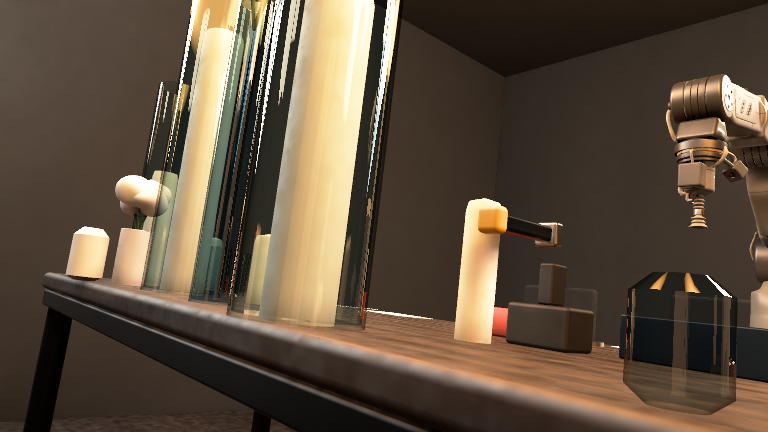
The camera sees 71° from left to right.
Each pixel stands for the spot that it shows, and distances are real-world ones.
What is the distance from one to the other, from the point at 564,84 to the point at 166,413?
12.928 feet

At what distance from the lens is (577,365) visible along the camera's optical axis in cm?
54.2

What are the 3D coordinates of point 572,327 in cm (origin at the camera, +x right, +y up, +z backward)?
(25.0, -14.8, -71.7)

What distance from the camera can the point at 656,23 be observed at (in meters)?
3.986

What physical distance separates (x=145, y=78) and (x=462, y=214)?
2.752 meters

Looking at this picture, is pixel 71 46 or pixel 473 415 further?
pixel 71 46

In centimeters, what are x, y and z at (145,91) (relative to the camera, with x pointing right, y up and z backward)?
(-133.5, 69.7, -302.4)

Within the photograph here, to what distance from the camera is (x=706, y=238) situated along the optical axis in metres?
3.611

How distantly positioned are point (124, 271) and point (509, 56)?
414.4 centimetres

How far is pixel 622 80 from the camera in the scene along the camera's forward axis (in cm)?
427.8

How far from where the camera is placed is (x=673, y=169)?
12.649 feet

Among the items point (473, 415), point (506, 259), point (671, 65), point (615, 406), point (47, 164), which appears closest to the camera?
point (615, 406)

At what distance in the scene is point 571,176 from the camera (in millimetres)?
4463

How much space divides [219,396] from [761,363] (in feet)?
10.236

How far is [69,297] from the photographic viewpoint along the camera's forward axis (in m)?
1.396

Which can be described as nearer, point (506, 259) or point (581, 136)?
point (581, 136)

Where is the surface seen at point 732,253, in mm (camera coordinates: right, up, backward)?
(2245, -242, -3479)

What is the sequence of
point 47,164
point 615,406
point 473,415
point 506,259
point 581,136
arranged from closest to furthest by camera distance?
point 615,406
point 473,415
point 47,164
point 581,136
point 506,259

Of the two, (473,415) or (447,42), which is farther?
(447,42)

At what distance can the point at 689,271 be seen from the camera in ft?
11.982

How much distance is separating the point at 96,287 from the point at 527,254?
393.0 cm

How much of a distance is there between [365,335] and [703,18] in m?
4.265

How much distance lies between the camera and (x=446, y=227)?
459.1 centimetres
